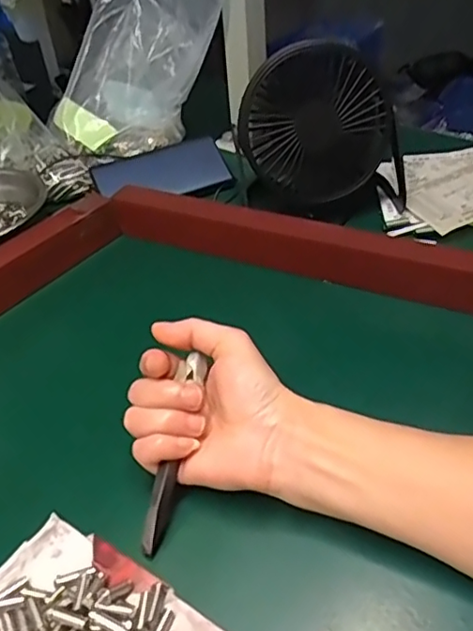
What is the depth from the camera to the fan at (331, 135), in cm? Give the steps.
Opposite edges: (321, 39), (321, 205)
Actual span across the line of sight ≈ 14.1 cm
Span in the image = 205 − 39 = 166 px
Focal length ≈ 590 px
Depth = focal length × actual span ÷ span in the image = 590 × 14.1 ÷ 166 = 50.1 cm
